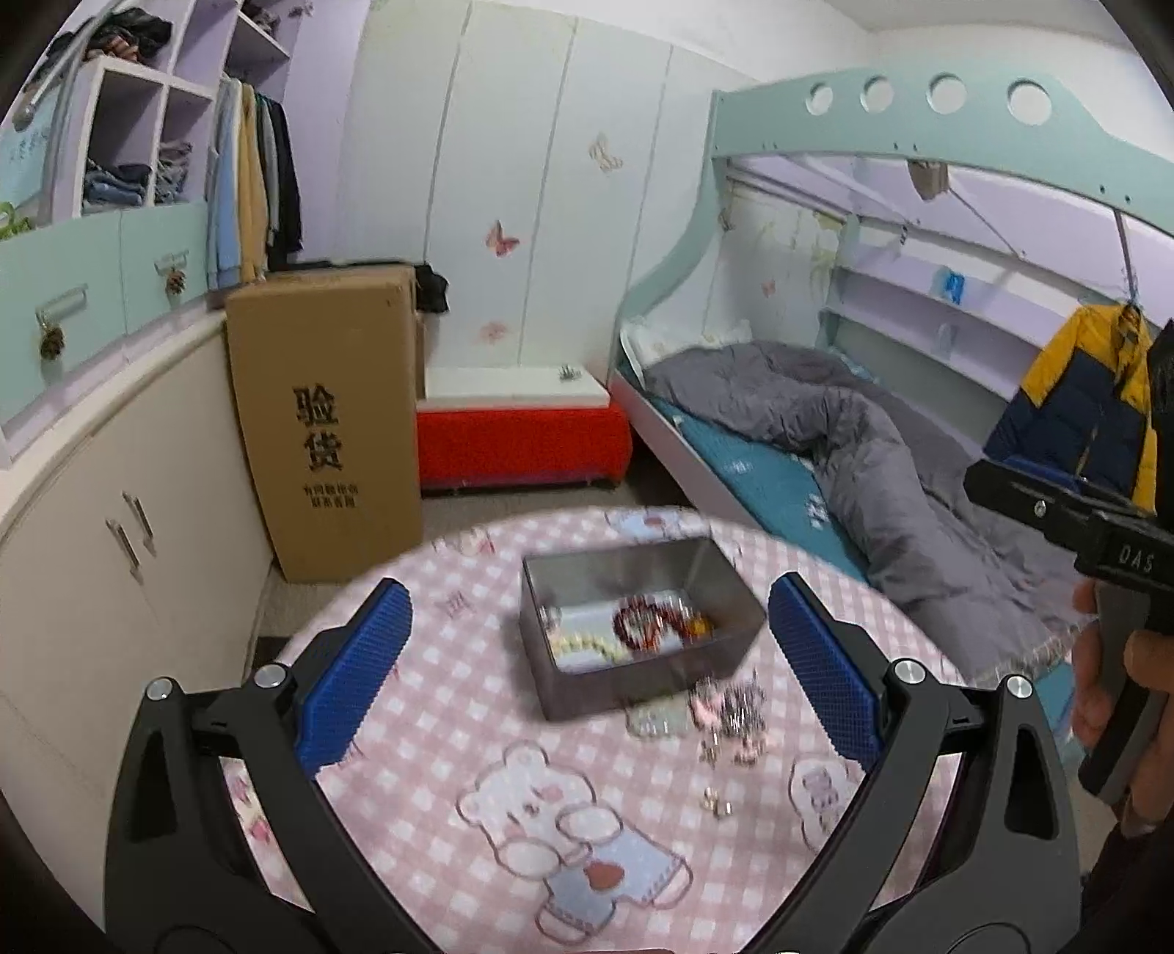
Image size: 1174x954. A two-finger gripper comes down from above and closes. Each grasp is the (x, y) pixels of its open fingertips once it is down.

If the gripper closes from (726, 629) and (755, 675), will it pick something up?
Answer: No

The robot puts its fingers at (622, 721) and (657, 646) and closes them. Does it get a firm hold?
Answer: Yes

